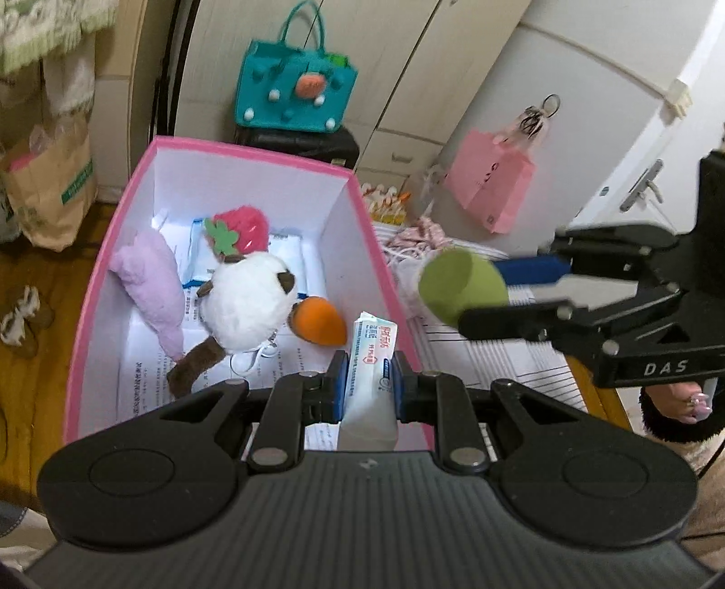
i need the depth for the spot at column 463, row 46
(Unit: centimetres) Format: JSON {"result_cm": 95.0}
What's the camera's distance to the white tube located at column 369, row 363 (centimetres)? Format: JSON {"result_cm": 14.0}
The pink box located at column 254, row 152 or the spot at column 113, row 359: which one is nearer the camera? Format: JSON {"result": "spot at column 113, row 359"}
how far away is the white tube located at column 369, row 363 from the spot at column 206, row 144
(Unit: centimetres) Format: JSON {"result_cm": 25.4}
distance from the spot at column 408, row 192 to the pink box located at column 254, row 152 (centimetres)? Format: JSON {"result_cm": 111.7}
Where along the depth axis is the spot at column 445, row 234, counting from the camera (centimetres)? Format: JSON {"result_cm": 132.5}
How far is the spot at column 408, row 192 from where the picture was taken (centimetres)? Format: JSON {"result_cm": 134.7}
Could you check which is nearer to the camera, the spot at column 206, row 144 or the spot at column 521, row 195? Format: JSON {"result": "spot at column 206, row 144"}
